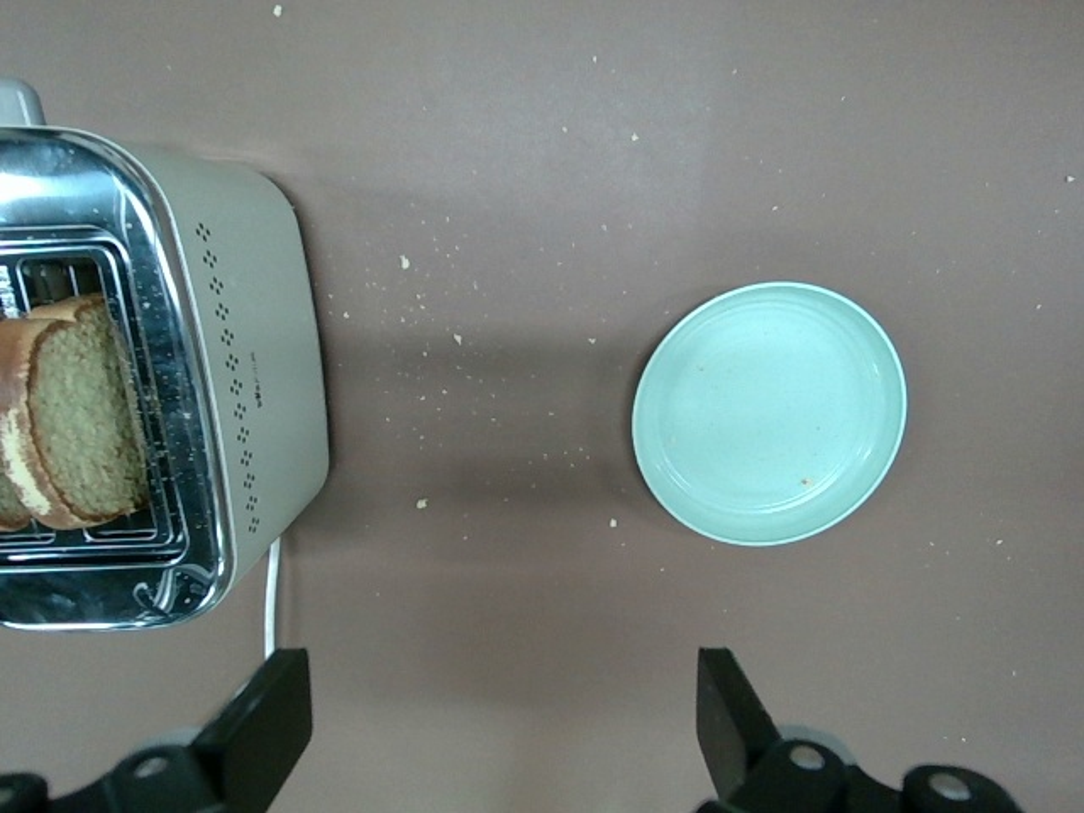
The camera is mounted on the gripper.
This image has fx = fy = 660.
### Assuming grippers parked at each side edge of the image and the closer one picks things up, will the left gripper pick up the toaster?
yes

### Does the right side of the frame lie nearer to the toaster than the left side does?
no

